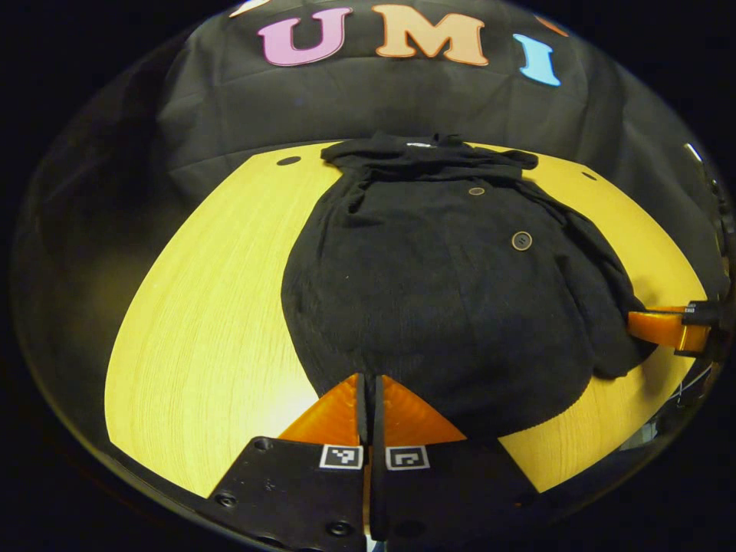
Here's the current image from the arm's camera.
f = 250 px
**i need the depth for the collar at pixel <412, 153>
Use inches.**
11.8 in

**i need the depth for the round wooden table at pixel <205, 307>
Use inches.**
7.4 in

**i need the depth for the black cloth wall at pixel <382, 100>
Use inches.**
22.1 in

